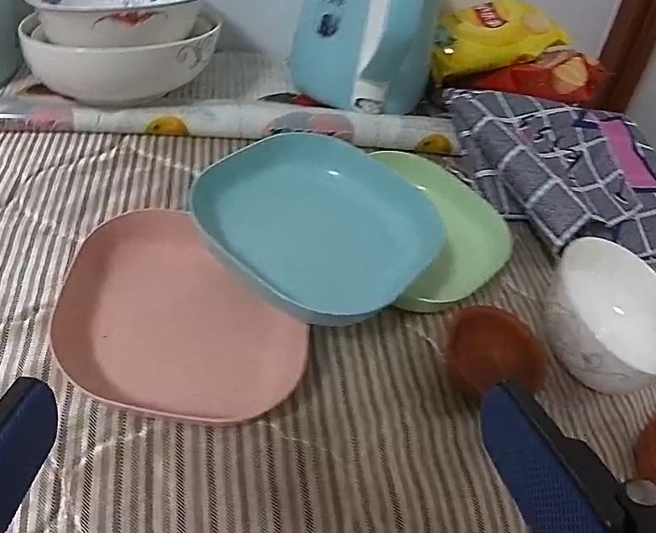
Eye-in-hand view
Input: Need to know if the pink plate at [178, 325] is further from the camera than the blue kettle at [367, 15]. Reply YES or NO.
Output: NO
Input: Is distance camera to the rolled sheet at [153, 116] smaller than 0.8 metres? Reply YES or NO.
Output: YES
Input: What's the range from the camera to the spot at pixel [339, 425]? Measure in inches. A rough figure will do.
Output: 11 inches
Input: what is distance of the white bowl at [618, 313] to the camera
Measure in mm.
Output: 361 millimetres
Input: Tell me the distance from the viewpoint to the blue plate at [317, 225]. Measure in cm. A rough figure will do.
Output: 33 centimetres
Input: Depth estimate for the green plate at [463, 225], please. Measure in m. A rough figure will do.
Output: 0.41 metres
